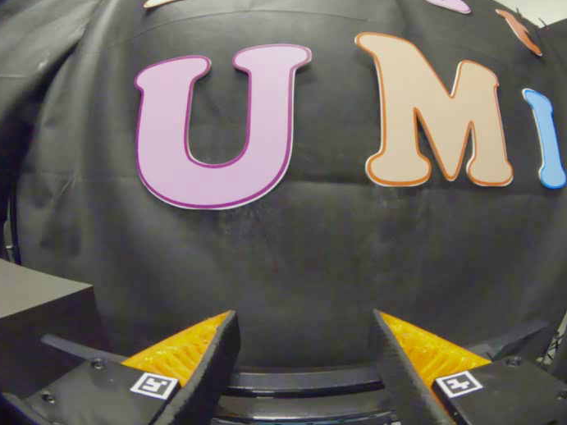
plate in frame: N.
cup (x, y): No cup visible.
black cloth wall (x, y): (304, 259)
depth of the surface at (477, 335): 36.5 cm.
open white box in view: N.
